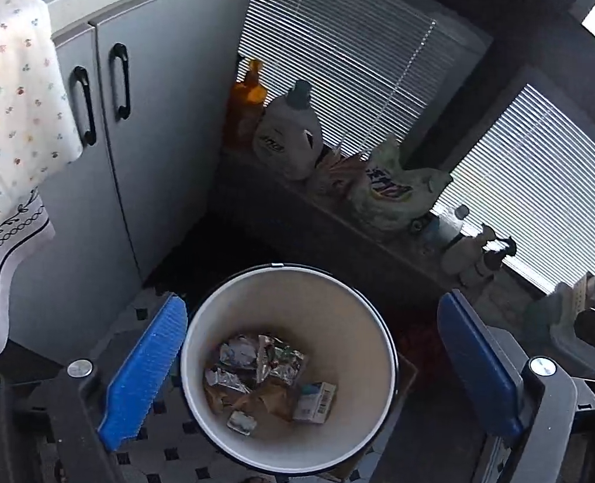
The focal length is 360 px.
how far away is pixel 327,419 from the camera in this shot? 18.9 inches
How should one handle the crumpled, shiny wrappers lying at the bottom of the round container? They should be pinched gently from above, as they appear light and flexible.
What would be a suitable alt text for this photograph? A gripper is positioned above a round bin containing discarded packaging, beside grey cabinets and a ledge lined with bottles beneath windows with blinds.
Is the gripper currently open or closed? The gripper is open, with its two blue-padded fingers held apart.
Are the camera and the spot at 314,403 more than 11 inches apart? Yes
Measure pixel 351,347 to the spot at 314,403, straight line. 4.7 inches
